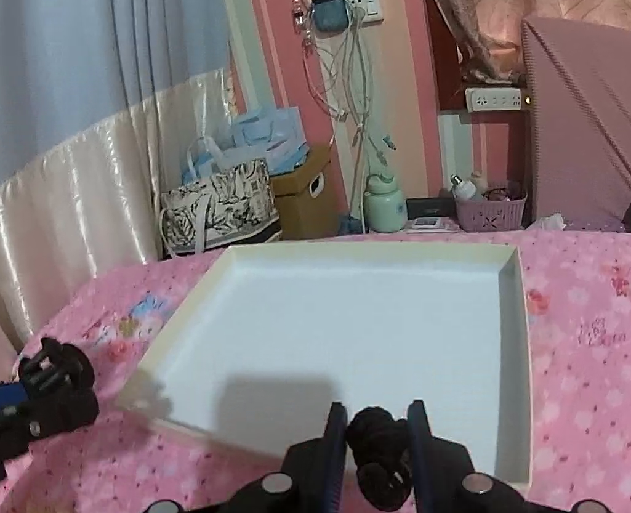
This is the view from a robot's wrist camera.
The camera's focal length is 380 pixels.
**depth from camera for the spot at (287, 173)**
Close to 85.7 centimetres.

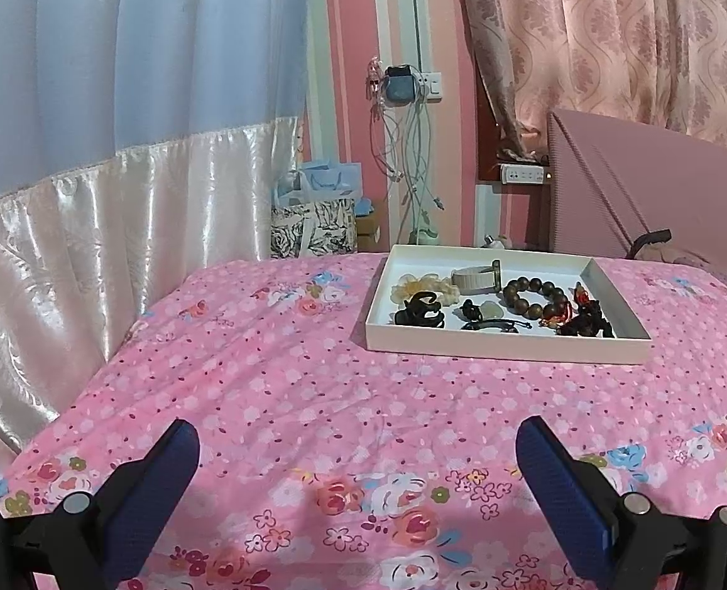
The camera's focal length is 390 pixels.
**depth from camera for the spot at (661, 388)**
Close to 31.3 centimetres.

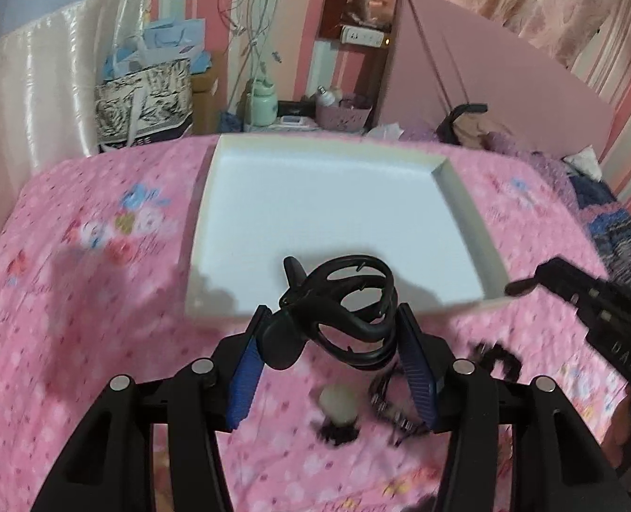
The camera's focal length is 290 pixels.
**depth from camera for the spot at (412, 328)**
Close to 9.3 centimetres.

